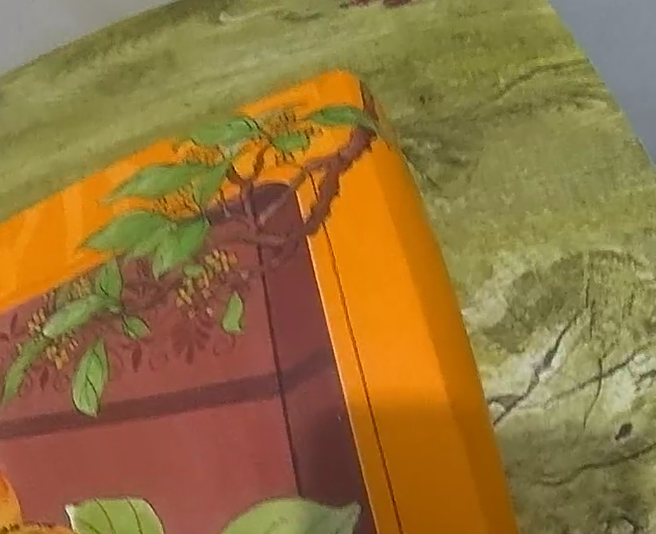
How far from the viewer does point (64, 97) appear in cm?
39.2

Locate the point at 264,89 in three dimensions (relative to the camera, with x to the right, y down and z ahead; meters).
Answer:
(-0.034, -0.098, 0.345)

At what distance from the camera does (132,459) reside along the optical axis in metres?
0.157

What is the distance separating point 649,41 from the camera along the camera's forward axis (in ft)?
1.625

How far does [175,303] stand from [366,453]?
7.1 centimetres

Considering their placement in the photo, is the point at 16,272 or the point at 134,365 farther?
the point at 16,272

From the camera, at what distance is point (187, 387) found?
16.2 cm

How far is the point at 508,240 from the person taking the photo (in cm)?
26.1

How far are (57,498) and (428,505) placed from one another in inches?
4.01

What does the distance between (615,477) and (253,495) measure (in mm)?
133

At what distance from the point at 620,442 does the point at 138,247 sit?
0.175m

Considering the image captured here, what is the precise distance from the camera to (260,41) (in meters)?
0.371

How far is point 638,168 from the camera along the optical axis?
0.883 feet

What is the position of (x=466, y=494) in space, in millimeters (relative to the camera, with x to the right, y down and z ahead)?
(29, 46, 126)

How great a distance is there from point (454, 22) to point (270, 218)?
227mm

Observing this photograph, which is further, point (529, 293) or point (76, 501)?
point (529, 293)

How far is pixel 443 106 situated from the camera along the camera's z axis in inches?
12.20

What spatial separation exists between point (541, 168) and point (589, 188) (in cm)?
2.3

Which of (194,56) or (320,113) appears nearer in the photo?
(320,113)

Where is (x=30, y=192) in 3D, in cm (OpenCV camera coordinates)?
(-17.0, -5.0, 34.9)

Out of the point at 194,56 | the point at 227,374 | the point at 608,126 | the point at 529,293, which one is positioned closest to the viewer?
the point at 227,374

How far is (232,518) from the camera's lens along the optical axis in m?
0.139

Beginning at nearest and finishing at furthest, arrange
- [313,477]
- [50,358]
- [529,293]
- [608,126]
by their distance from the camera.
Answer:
[313,477] < [50,358] < [529,293] < [608,126]
